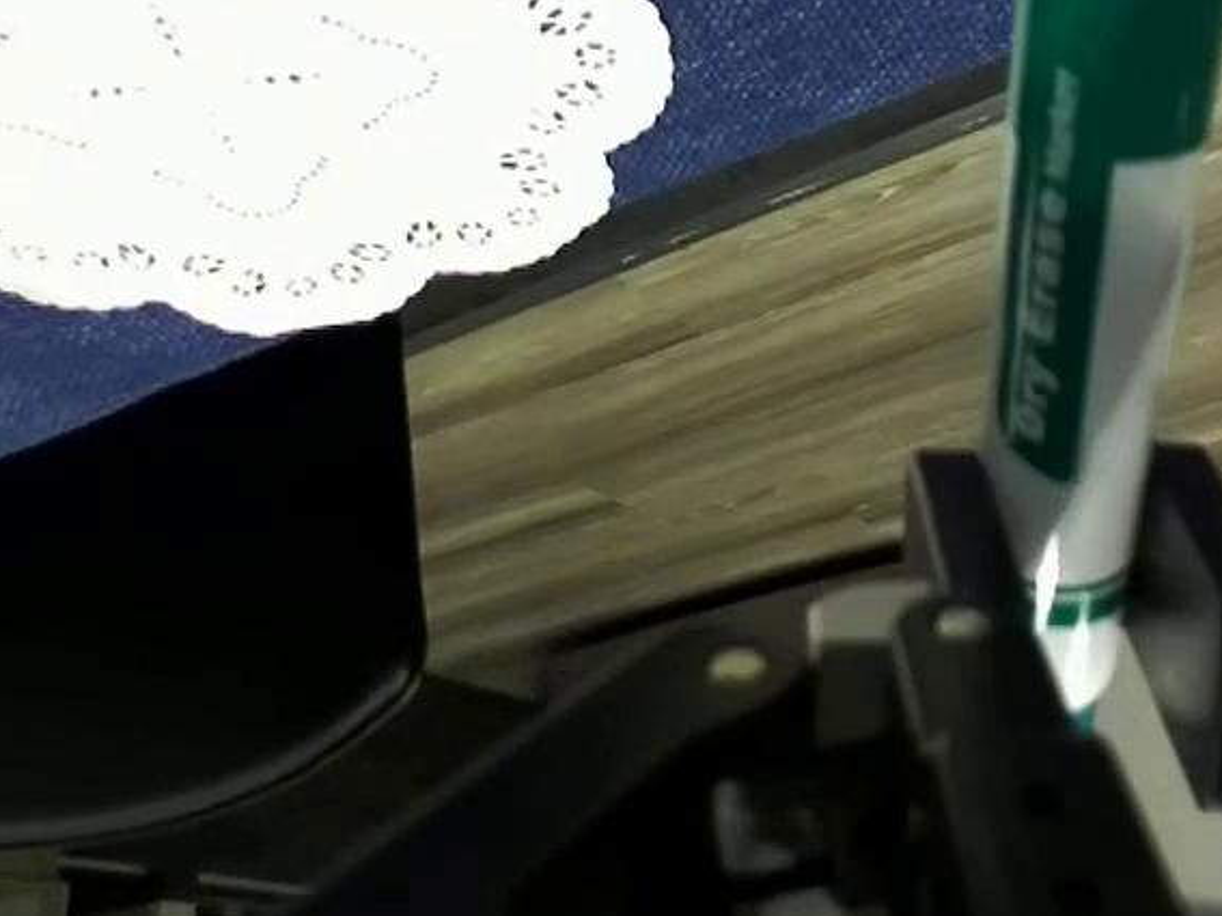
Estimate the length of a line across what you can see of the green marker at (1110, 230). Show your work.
Actual size ≈ 1.6 cm
Endpoints: (1003, 216), (1191, 241)
Size in the image = √((1191 − 1003)² + (241 − 216)²) = 190 px
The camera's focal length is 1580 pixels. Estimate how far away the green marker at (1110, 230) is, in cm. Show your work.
Distance from the camera = focal length × actual size ÷ size in the image = 1580 × 1.6 ÷ 190 = 13.3 cm
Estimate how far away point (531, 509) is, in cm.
292.6
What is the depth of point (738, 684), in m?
0.117
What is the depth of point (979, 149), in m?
1.981
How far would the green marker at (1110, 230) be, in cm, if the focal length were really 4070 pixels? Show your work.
Distance from the camera = focal length × actual size ÷ size in the image = 4070 × 1.6 ÷ 190 = 34.3 cm
